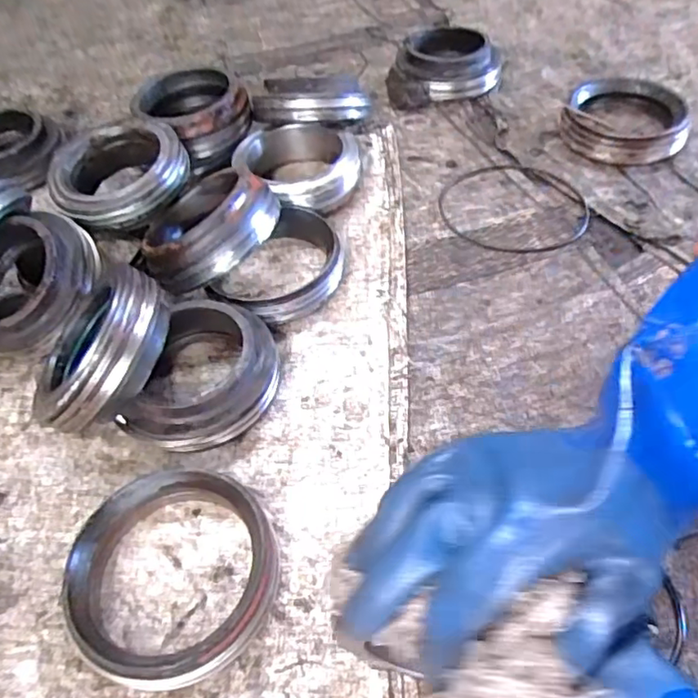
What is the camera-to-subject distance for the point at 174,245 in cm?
59.1

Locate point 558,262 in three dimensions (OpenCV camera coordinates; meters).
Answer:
(0.227, -0.093, 0.649)

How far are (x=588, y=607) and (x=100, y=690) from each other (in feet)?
1.149

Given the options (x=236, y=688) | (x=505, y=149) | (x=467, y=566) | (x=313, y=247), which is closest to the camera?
(x=467, y=566)

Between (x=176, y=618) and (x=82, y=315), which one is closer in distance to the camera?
(x=176, y=618)

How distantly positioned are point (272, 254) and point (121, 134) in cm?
23.6

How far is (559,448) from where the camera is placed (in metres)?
0.299

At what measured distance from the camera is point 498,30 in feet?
3.254

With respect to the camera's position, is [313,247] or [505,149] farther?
[505,149]

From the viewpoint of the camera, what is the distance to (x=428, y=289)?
640mm

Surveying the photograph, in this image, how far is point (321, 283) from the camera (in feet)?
2.020

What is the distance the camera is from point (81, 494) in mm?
521

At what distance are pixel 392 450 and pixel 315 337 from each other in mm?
153

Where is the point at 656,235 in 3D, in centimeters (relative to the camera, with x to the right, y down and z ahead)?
(33.7, -12.4, 65.6)

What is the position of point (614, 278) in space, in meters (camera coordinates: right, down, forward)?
(0.277, -0.074, 0.626)

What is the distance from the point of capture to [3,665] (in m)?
0.439

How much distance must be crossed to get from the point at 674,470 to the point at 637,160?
1.917 feet

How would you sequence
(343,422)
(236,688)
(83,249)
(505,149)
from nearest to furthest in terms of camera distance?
(236,688)
(343,422)
(83,249)
(505,149)

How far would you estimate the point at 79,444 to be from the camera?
0.549 meters

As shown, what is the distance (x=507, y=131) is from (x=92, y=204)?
0.531 metres

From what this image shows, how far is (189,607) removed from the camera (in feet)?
1.501

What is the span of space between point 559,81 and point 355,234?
1.404ft
